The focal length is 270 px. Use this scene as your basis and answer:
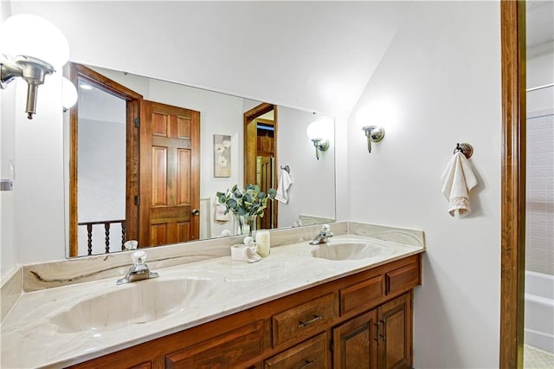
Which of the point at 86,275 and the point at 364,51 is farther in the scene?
the point at 364,51

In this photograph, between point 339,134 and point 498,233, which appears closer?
point 498,233

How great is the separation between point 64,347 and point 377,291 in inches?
53.6

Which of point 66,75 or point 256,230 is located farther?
point 256,230

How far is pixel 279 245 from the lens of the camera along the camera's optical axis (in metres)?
1.84

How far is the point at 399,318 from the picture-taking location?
1.69 meters

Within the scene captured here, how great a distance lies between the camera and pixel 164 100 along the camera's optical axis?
1455 mm

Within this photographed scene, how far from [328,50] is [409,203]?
1.14 m

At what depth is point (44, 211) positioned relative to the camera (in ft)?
3.67

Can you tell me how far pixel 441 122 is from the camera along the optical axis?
5.56 feet

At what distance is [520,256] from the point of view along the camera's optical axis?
4.68ft

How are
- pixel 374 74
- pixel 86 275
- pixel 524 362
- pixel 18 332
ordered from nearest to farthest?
1. pixel 18 332
2. pixel 86 275
3. pixel 524 362
4. pixel 374 74

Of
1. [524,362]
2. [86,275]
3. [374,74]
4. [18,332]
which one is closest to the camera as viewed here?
[18,332]

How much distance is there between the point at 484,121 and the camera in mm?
1524

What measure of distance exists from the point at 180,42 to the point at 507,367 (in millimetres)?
2365

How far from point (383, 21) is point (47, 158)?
2.00 m

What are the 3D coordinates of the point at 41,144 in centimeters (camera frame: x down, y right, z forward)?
(-16, -96, 111)

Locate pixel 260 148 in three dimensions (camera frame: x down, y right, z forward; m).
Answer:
(-0.24, -0.11, 1.84)

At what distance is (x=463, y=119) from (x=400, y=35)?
0.72 meters

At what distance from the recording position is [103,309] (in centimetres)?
105

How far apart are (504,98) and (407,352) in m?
1.62

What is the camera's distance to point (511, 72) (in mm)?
1428

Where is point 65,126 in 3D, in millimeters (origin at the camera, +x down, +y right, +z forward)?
(-248, -911, 1178)
